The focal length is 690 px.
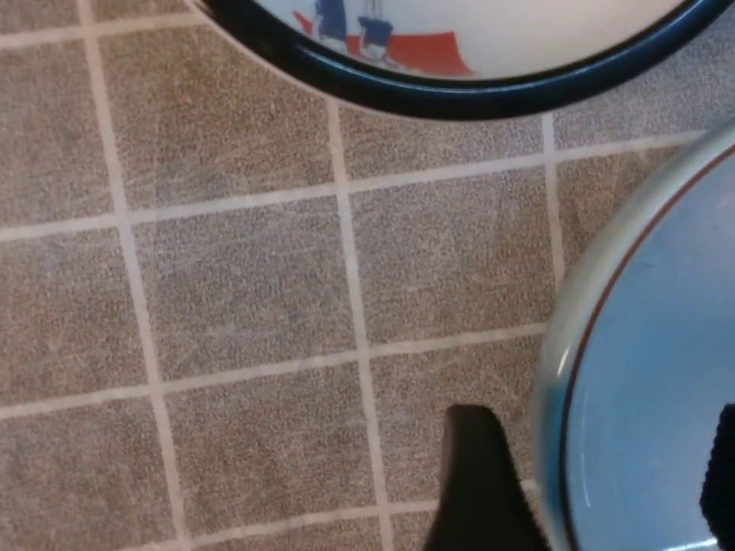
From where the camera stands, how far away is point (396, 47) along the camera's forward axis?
0.354 feet

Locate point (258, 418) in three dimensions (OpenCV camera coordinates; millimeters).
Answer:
(-25, 33, 159)

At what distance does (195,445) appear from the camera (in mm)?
158

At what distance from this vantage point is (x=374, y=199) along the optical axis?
154mm

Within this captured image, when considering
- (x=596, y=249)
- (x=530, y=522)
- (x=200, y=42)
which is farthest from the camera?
(x=596, y=249)

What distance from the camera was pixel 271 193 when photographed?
0.493ft

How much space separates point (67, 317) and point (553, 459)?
0.372 ft

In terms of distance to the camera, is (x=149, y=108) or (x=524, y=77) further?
(x=149, y=108)

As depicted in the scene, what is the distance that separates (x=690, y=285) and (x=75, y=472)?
145 mm

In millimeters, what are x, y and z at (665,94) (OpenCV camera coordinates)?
(67, -41, 159)

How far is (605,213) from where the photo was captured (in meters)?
0.163

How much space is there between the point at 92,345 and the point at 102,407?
15mm

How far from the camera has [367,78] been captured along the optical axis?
0.098 metres

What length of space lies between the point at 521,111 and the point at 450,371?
0.248 feet

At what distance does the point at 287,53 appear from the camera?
0.318 feet

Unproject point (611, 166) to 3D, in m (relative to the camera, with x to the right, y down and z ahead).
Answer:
(0.055, -0.025, 0.161)

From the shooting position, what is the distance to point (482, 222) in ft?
0.517

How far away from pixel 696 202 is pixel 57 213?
139 mm

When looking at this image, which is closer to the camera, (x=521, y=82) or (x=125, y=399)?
(x=521, y=82)

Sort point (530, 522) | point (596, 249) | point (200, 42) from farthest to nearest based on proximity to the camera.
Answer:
point (596, 249), point (200, 42), point (530, 522)

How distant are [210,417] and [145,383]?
16 mm

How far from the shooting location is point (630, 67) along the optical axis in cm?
10.6
